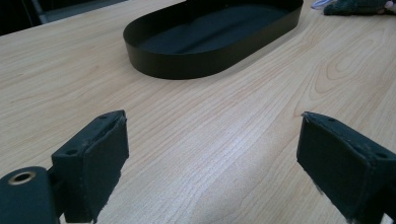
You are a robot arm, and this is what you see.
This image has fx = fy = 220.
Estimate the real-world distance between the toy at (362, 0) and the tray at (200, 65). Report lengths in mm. Looks like 296 millimeters.
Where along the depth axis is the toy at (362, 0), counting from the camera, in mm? The camera is 339 millimeters from the toy at (362, 0).
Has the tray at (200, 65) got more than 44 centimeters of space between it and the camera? no
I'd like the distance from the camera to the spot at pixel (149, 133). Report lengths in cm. Roughly 18.4 centimeters.
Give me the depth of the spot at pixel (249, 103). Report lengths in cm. The camera is 20.7 centimeters from the spot at pixel (249, 103).
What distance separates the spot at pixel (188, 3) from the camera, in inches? Somewhere near 13.6 inches.
